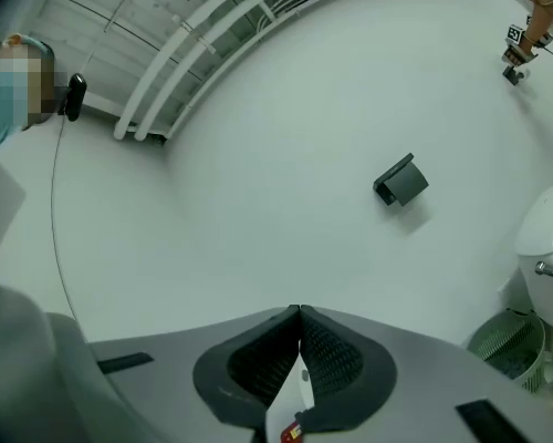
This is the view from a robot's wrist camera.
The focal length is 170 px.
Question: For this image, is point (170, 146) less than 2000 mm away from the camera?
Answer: Yes

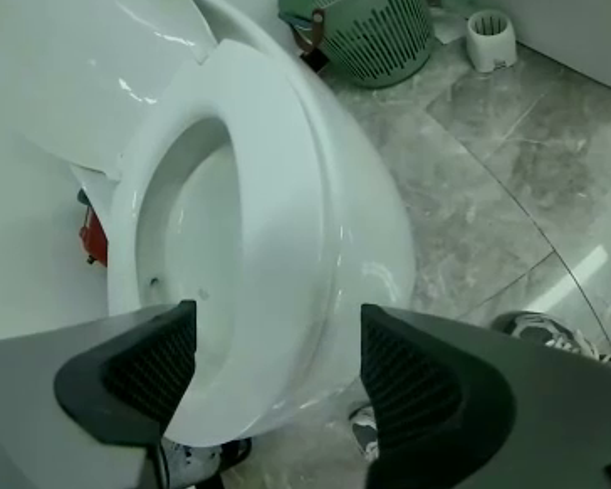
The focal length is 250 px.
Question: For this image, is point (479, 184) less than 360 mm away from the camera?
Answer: No

